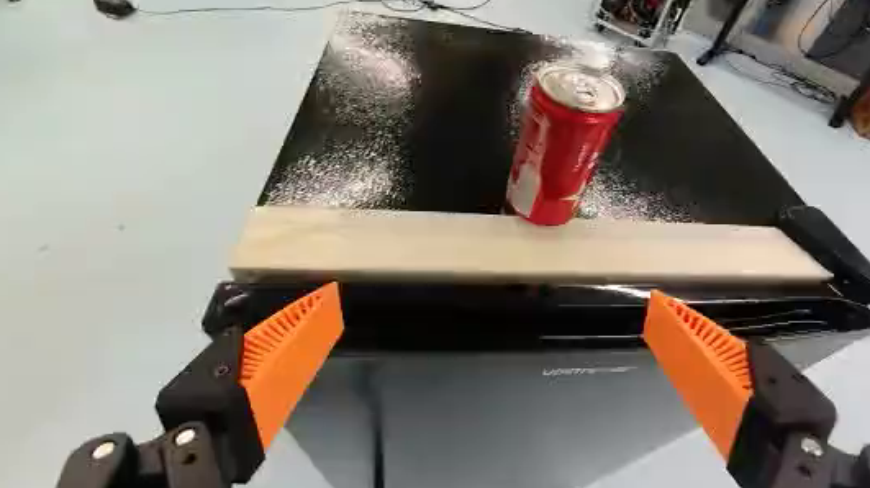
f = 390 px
Input: The red drink can width? Report lengths in centimetres.
Output: ~5.2cm
Input: camera to the red drink can distance pls
Report lengths in centimetres.
Output: ~23.6cm
Input: Can you estimate how long the red drink can is? Report lengths in centimetres.
Output: ~11.0cm
Input: Range to the pale wooden strip? Report lengths in centimetres.
Output: ~27.2cm
